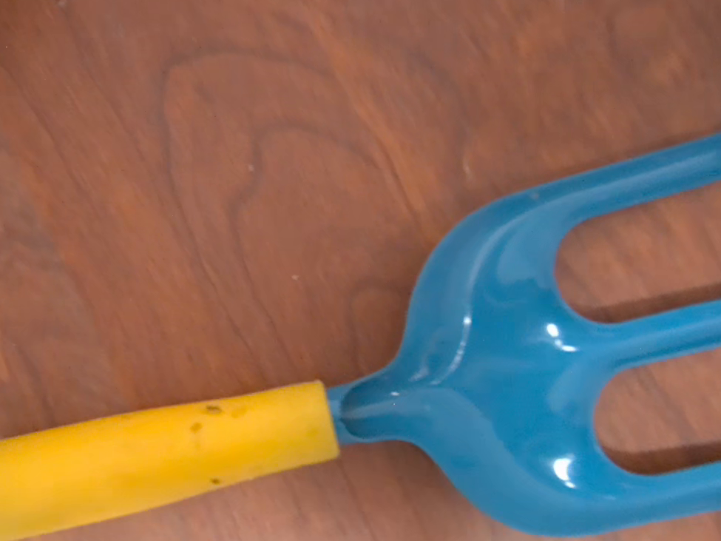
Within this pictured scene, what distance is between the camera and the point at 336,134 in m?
0.135

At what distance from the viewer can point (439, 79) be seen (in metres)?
0.138

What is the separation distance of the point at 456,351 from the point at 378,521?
4.5cm

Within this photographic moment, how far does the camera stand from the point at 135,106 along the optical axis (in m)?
0.133

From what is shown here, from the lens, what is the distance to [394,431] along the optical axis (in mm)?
121

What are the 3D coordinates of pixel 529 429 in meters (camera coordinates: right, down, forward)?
(0.036, 0.034, 0.124)

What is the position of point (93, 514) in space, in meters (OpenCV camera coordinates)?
(-0.064, 0.056, 0.105)

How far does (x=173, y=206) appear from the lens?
0.432 ft

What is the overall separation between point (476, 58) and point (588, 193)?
0.128 feet

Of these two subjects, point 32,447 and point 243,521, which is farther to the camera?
point 243,521

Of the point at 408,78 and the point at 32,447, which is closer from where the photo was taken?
the point at 32,447

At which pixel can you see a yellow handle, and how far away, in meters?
(135, 464), 0.105 meters

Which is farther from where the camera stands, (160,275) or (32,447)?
(160,275)

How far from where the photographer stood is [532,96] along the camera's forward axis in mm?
139

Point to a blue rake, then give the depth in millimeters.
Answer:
[512, 396], 124 millimeters

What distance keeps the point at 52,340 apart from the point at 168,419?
0.048 meters

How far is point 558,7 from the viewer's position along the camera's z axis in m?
0.141

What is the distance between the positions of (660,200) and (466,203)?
40 mm

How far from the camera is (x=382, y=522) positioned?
127 millimetres
